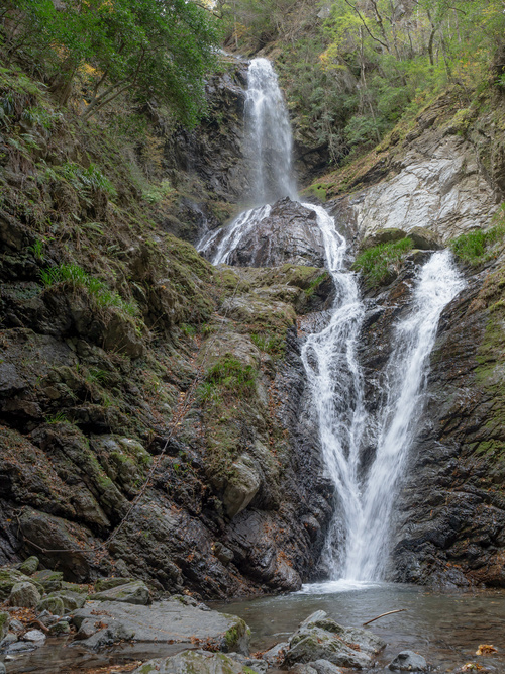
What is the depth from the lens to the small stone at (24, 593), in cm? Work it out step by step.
Edge pixels: (9, 596), (41, 596)
True span across the line of sight ~ 30.8 cm
Span in the image = 41 - 9 = 32 px
Focal length ~ 480 px
Depth = focal length * true span / span in the image = 480 * 30.8 / 32 = 462.0 cm
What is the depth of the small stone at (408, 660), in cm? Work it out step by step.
Edge pixels: (387, 666), (429, 669)
True span across the line of sight ~ 33.3 cm
Span in the image = sqrt((429 - 387)**2 + (669 - 666)**2) = 42 px
Depth = focal length * true span / span in the image = 480 * 33.3 / 42 = 380.6 cm
